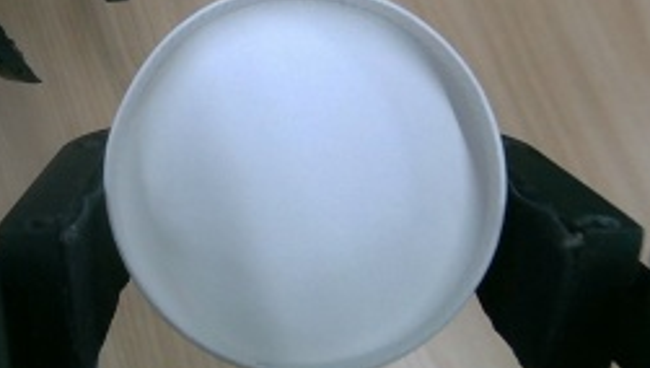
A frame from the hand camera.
A straight line from the top cup near (306, 177) to pixel (177, 94) would be 2 centimetres long.
Measured from the camera, the top cup near (306, 177) is 8 centimetres away.
Pixel (410, 1) sits 39 centimetres from the camera.
From the lens, pixel (221, 45) is about 8 centimetres away.
The range from the camera to pixel (609, 190) is 39 centimetres.
